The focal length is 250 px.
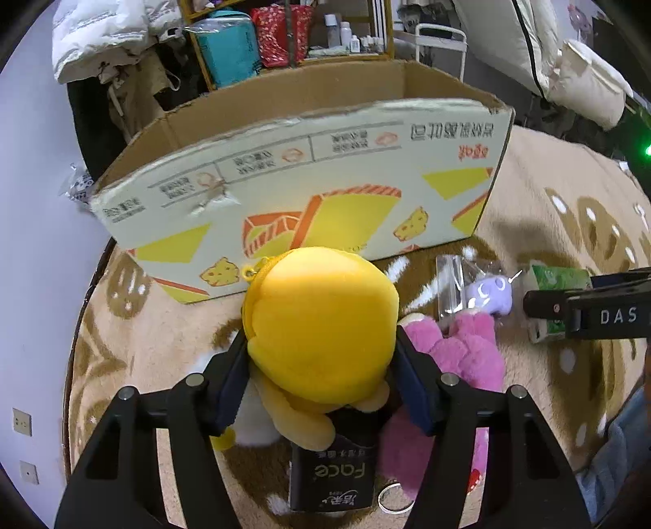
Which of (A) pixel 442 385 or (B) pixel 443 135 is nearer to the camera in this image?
(A) pixel 442 385

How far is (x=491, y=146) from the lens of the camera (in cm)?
11.0

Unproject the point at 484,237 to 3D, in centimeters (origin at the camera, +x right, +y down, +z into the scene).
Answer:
(13.7, -2.3, 18.0)

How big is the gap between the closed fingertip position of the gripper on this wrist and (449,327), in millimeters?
77

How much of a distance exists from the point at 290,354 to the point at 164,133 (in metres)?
0.22

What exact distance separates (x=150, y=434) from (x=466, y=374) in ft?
0.42

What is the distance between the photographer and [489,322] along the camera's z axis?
12.1cm

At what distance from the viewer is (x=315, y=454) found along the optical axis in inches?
3.90

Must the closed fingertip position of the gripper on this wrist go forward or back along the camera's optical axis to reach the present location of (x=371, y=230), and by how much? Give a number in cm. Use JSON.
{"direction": "forward", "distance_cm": 1.9}

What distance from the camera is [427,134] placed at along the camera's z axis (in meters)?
0.10

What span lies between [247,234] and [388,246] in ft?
0.30

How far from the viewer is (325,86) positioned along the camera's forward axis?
0.19 m

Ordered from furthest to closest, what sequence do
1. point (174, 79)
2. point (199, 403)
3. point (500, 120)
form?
point (174, 79), point (500, 120), point (199, 403)

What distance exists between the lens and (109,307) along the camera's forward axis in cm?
20.5

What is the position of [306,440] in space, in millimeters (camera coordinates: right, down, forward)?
(-6, 70, 82)

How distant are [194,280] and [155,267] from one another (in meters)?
0.03

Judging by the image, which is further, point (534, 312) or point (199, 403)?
point (534, 312)

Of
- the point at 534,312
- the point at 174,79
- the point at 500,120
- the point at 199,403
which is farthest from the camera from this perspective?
the point at 174,79

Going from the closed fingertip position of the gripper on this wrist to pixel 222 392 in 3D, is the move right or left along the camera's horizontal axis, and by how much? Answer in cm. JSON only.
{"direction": "left", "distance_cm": 3.2}

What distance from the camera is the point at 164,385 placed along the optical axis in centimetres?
14.6

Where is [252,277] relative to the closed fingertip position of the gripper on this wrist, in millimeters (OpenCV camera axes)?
(-45, -27, 27)

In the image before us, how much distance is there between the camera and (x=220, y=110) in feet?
0.61

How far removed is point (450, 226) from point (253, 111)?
0.644 ft

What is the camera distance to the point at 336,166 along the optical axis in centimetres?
10.8

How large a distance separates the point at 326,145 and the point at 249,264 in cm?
8.8

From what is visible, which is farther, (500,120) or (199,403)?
(500,120)

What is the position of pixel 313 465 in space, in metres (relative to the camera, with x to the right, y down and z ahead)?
(-0.004, 0.100, 0.096)
